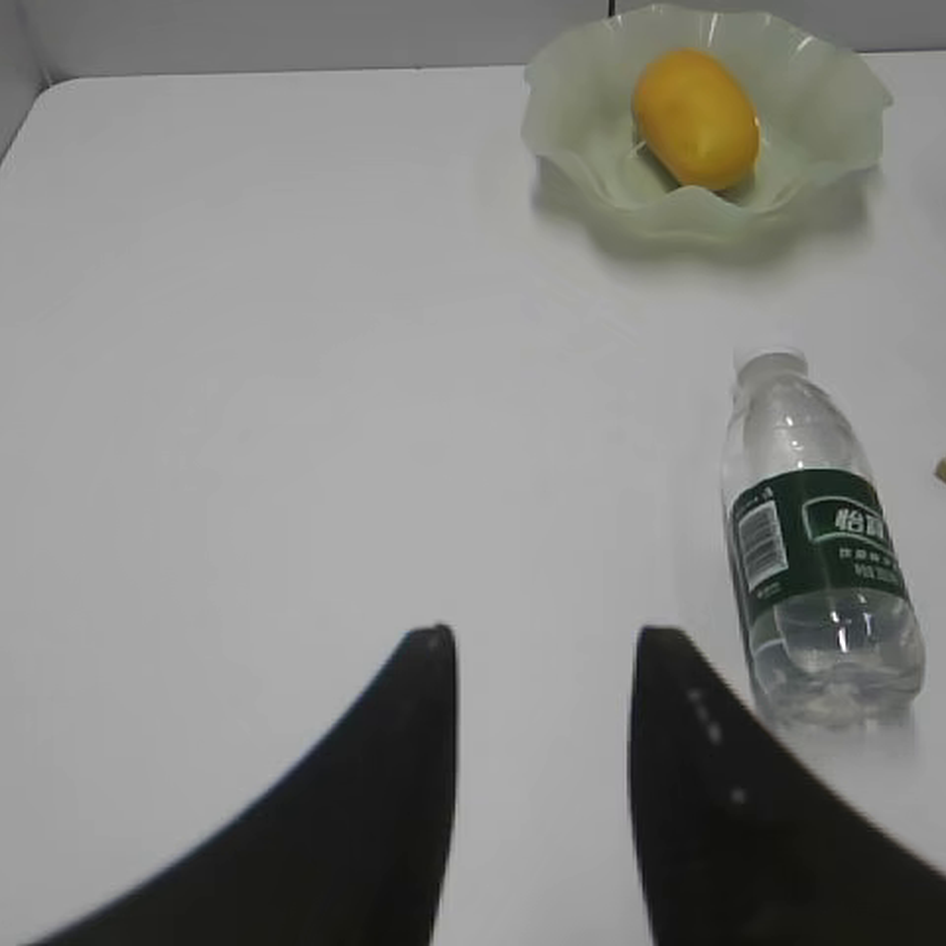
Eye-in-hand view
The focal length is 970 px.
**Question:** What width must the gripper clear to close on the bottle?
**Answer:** about 0.058m

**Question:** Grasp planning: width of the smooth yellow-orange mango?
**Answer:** about 0.060m

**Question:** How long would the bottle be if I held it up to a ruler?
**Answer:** about 0.164m

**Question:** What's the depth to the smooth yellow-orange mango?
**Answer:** about 0.556m

